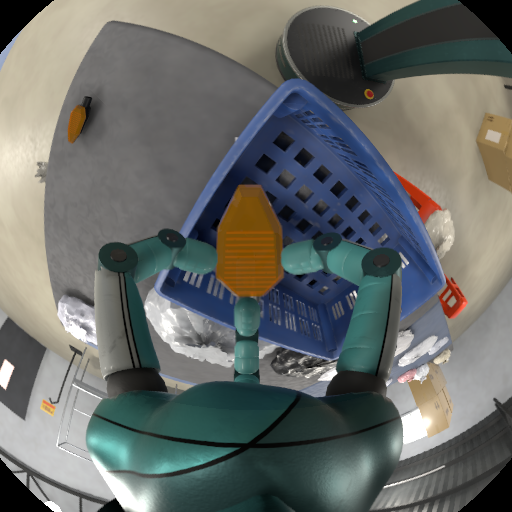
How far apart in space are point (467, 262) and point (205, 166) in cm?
324.1

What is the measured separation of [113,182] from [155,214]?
4.62 inches

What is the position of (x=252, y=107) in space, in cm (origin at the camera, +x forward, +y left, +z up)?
(25.7, 0.6, 24.2)

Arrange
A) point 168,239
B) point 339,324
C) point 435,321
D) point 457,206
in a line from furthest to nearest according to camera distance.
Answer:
point 457,206
point 435,321
point 339,324
point 168,239

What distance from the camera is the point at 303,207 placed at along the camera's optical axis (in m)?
0.337

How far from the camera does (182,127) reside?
0.872 feet

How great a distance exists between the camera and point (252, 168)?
298 mm

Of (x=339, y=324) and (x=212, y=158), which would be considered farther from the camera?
(x=339, y=324)

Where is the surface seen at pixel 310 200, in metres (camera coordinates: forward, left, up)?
(0.328, -0.096, 0.098)

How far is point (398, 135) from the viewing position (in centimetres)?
81.9

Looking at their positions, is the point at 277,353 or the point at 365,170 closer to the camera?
the point at 365,170

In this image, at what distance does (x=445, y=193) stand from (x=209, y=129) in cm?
184.0

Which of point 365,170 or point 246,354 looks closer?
point 246,354

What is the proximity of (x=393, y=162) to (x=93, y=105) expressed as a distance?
1.412 meters

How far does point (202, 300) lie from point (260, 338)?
0.116m

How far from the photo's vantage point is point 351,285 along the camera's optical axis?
446 millimetres

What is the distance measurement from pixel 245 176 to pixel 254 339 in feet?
0.845

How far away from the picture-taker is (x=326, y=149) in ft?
0.893

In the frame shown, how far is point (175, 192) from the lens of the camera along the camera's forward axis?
1.093 feet

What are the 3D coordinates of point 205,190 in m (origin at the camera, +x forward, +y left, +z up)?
(0.164, 0.045, 0.058)

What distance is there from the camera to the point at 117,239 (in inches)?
14.85

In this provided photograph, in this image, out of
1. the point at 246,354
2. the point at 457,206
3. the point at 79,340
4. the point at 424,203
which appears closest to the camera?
the point at 246,354

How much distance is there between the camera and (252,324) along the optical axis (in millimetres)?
131
